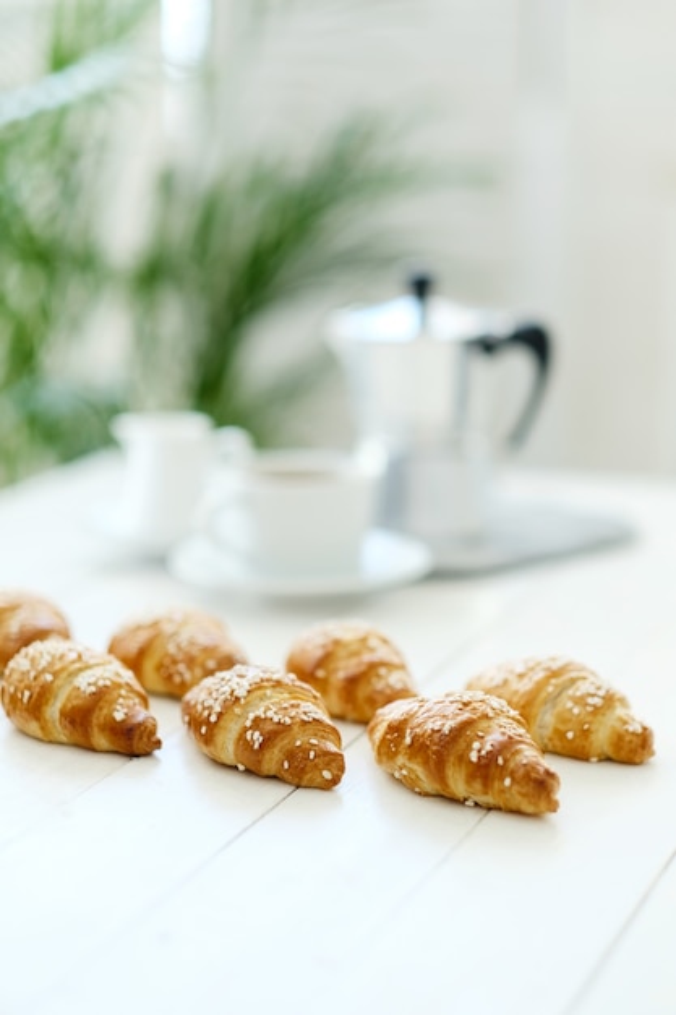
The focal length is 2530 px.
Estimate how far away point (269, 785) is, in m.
1.173
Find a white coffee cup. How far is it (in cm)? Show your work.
Location: (299, 511)
Edge pixels: (209, 531), (375, 495)
Apparent size = sqrt((375 - 209)^2 + (531 - 495)^2) = 170 px
Actual size ≈ 10.0 cm
Depth = focal length * actual size / apparent size = 2530 * 10.0 / 170 = 148.8 cm
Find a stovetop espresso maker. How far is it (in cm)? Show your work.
Location: (435, 404)
Edge pixels: (419, 274), (441, 556)
Apparent size = sqrt((441 - 419)^2 + (556 - 274)^2) = 283 px
Actual size ≈ 18.2 cm
Depth = focal length * actual size / apparent size = 2530 * 18.2 / 283 = 162.7 cm
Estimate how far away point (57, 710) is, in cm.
120.8
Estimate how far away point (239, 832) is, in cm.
112.6
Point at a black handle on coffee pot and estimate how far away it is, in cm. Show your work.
Location: (542, 370)
Edge pixels: (521, 326), (524, 440)
Apparent size = sqrt((524 - 521)^2 + (440 - 326)^2) = 114 px
Actual size ≈ 7.4 cm
Depth = focal length * actual size / apparent size = 2530 * 7.4 / 114 = 164.2 cm
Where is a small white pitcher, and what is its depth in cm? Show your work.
Location: (167, 471)
Edge pixels: (135, 542), (193, 412)
Apparent size = sqrt((193 - 135)^2 + (542 - 412)^2) = 142 px
Actual size ≈ 8.9 cm
Depth = focal length * actual size / apparent size = 2530 * 8.9 / 142 = 158.6 cm
